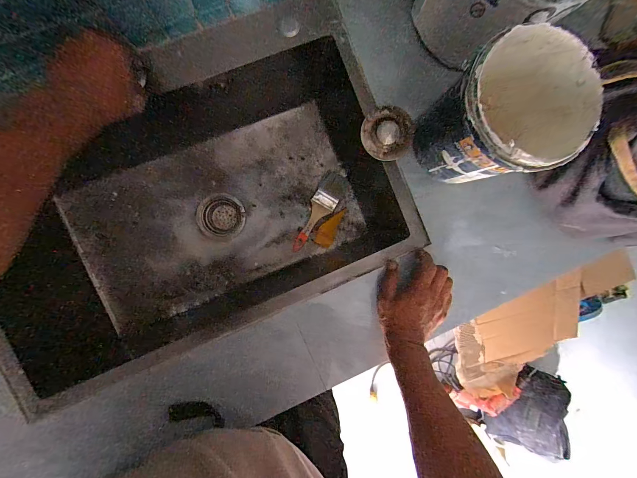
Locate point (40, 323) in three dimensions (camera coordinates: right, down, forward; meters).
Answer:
(-0.455, 0.138, 0.468)

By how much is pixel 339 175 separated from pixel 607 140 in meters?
0.43

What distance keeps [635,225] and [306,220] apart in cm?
54.3

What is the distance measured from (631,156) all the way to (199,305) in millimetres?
749

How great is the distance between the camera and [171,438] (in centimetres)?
38.8

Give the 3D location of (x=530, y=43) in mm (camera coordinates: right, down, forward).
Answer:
(260, -240, 351)

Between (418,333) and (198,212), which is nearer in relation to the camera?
(418,333)

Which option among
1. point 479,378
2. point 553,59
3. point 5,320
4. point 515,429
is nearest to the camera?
point 553,59

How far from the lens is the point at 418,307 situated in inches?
17.21

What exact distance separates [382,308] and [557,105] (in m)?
0.35

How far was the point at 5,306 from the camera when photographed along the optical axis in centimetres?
42.8

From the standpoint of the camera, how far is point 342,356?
47.7 centimetres

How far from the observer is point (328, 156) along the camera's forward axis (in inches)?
25.84

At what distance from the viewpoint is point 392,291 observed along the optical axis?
0.46m

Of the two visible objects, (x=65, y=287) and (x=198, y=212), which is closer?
(x=65, y=287)

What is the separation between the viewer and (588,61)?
1.058ft

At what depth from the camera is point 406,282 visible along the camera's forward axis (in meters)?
0.45

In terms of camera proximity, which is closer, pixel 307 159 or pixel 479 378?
pixel 307 159

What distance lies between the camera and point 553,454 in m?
1.24

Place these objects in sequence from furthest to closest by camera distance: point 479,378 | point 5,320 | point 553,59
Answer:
1. point 479,378
2. point 5,320
3. point 553,59

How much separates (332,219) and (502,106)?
37.3 cm

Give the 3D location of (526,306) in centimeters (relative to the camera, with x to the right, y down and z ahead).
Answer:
(77.7, 25.3, 106.8)

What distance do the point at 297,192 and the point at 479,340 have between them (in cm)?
88.3
